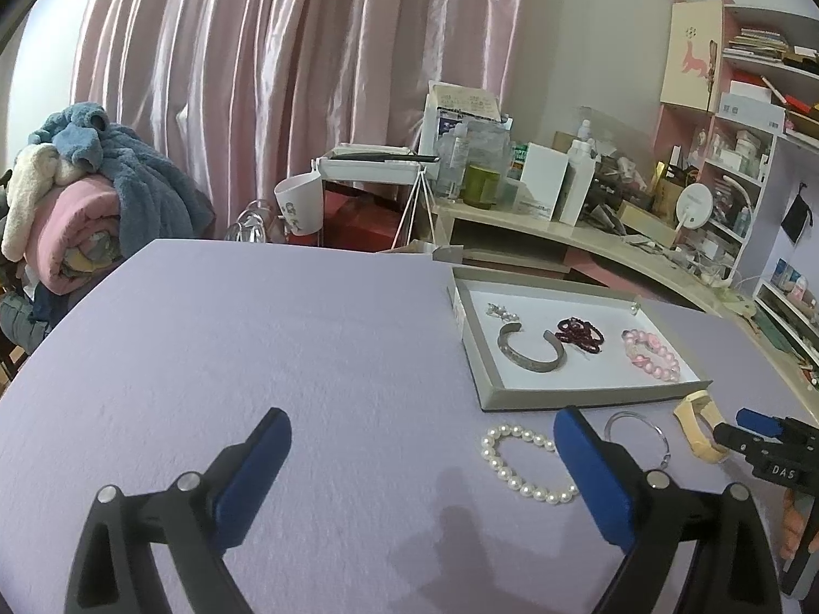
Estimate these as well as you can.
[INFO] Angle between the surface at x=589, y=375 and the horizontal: 1 degree
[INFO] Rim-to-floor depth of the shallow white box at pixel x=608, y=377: 0.025 meters
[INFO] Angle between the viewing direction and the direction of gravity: 57 degrees
